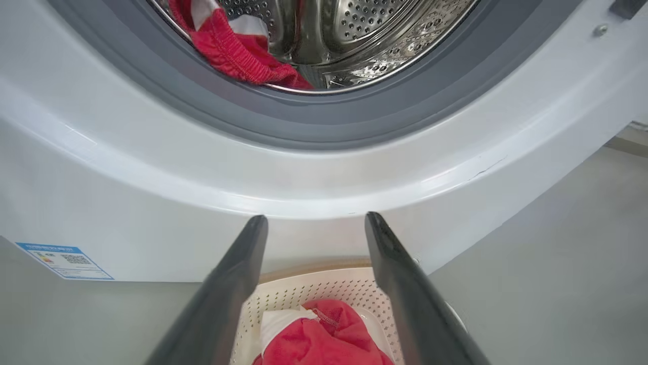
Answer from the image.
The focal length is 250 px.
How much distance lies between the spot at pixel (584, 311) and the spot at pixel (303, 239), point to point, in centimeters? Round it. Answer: Straight line: 70 centimeters.
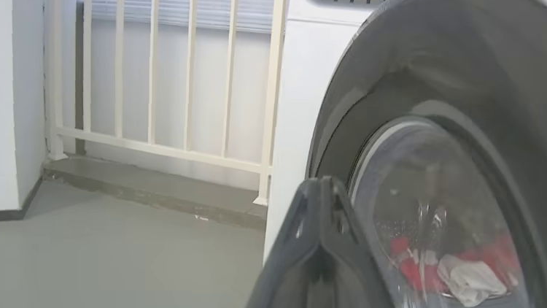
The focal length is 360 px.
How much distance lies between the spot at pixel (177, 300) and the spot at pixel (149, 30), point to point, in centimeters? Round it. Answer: Straight line: 94 centimeters.
